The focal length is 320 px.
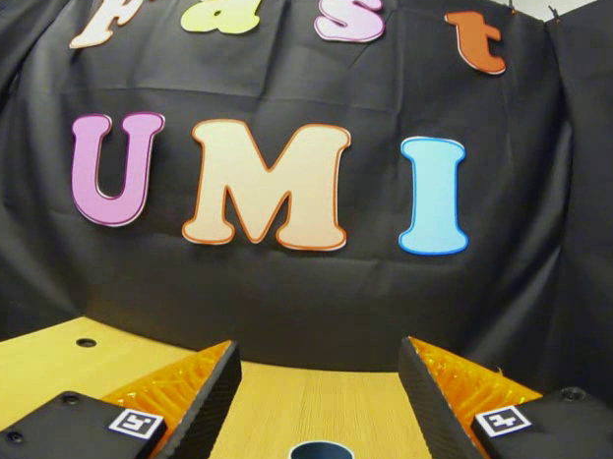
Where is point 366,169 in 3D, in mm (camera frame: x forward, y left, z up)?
(684, -134, 152)

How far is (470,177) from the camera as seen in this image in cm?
68.0

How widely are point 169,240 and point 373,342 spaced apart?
0.532m

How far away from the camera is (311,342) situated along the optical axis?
2.245ft

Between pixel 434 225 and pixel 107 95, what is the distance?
86.9cm

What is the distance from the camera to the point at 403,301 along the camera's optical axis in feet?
2.184

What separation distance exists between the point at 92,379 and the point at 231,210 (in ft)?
1.749

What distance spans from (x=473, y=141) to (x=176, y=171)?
725 mm

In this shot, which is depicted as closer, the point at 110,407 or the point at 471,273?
the point at 110,407

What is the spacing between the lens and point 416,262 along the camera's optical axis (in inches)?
26.17

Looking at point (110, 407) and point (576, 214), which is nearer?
point (110, 407)

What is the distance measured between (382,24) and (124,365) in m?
1.213

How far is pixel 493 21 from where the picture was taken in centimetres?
73.5

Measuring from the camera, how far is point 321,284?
67.4 cm

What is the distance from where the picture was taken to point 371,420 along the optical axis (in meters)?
0.473

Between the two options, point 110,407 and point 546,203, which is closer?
point 110,407

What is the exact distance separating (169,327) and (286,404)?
354 mm

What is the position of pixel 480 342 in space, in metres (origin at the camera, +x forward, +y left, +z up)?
(0.677, -0.441, -0.343)

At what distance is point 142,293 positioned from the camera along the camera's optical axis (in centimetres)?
66.9

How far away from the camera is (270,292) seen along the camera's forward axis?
2.242 feet

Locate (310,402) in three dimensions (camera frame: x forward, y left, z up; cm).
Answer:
(53.8, -0.2, -39.1)
